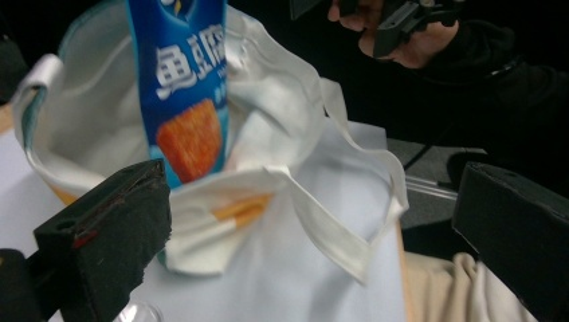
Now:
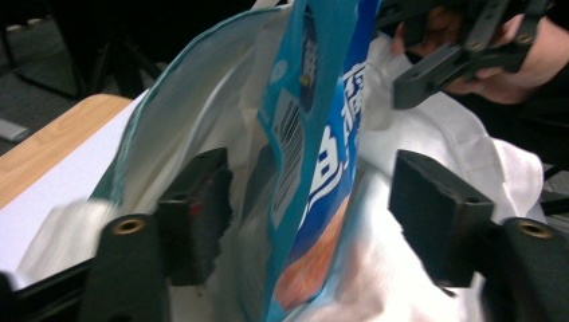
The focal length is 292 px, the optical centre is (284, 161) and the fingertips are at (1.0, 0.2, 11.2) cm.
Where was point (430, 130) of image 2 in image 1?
[293, 81]
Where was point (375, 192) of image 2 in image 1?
[252, 122]
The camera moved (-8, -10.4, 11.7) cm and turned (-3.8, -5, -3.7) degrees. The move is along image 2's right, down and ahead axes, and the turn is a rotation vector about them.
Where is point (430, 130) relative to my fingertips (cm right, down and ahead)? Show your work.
In image 1: (293, 81)
Lens distortion: small
Without the rotation = (293, 81) rotated by (3.8, 5, 3.7) degrees = (325, 61)
Disparity in x = 325 - 430 = -105 px
Pixels from centre = 325 - 284 = 41 px
Depth = (focal length × move right - pixels from centre × move ahead) / disparity = (292 × (-8) - 41 × 11.7) / (-105) = (-2336 - 479.7) / (-105) = -2815.7 / (-105) = 26.8 cm
Right of the camera = (x - centre x) × depth / focal length = (430 - 284) × 26.8 / 292 = 13.4 cm
Down from the camera = (y - centre y) × depth / focal length = (130 - 161) × 26.8 / 292 = -2.8 cm
Offset = (right, down, depth) - fingertips = (13.4, -2.8, 26.8) - (1.0, 0.2, 11.2) = (12.4, -3.0, 15.6) cm
Between the fingers? no
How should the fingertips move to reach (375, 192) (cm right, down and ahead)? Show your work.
In image 1: (252, 122)
Lens distortion: small
Without the rotation = (252, 122) rotated by (3.8, 5, 3.7) degrees = (281, 101)
Disparity in x = 281 - 375 = -94 px
Pixels from centre = 281 - 284 = -3 px
Depth = (focal length × move right - pixels from centre × move ahead) / disparity = (292 × (-8) - (-3) × 11.7) / (-94) = (-2336 - (-35.1)) / (-94) = -2300.9 / (-94) = 24.5 cm
Right of the camera = (x - centre x) × depth / focal length = (375 - 284) × 24.5 / 292 = 7.6 cm
Down from the camera = (y - centre y) × depth / focal length = (192 - 161) × 24.5 / 292 = 2.6 cm
Offset = (right, down, depth) - fingertips = (7.6, 2.6, 24.5) - (1.0, 0.2, 11.2) = (6.6, 2.4, 13.3) cm
Between the fingers? no
